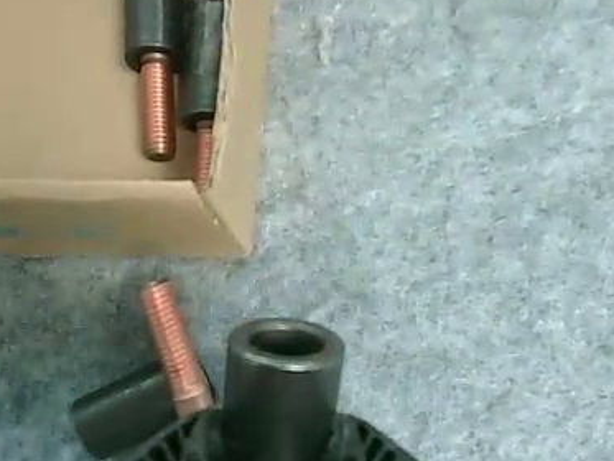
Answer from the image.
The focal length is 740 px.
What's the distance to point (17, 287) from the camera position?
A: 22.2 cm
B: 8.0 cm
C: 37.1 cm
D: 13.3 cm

A

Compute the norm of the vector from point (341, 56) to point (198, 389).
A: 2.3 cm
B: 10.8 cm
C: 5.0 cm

B

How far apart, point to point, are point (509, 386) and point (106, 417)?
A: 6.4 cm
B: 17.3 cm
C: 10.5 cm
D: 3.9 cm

C

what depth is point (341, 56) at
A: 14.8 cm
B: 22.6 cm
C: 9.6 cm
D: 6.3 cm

B

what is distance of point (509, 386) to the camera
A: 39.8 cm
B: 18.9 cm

B

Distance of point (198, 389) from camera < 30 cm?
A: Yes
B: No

A

